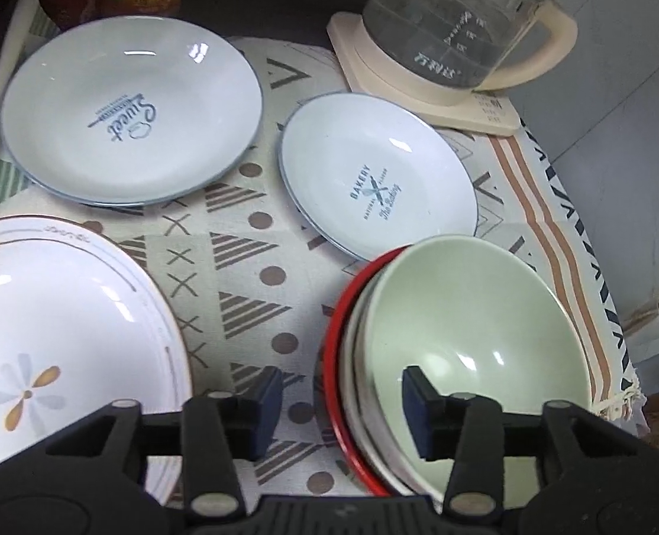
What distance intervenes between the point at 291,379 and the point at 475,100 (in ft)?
1.21

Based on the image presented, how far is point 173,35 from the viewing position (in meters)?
0.33

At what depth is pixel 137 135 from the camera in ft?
1.00

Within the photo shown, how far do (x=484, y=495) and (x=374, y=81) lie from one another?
0.40 meters

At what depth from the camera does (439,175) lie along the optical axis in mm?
381

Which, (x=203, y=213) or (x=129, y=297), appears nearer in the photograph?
(x=129, y=297)

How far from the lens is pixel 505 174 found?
45.6cm

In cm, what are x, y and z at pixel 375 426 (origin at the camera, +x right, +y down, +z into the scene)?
(1.9, 6.5, 17.2)

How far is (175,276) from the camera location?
10.63 inches

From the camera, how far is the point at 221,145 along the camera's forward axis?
0.31 m

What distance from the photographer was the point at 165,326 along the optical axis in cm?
22.9

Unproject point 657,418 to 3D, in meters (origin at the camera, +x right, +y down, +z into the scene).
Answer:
(0.957, 0.441, 0.970)

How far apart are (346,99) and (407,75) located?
74 millimetres

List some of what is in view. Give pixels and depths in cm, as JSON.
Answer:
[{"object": "green bowl", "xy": [473, 344], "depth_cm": 26.1}]

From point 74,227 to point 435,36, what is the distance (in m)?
0.32

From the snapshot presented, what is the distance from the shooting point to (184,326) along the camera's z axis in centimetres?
26.0

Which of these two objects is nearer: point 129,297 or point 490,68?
point 129,297

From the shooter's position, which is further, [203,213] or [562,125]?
[562,125]
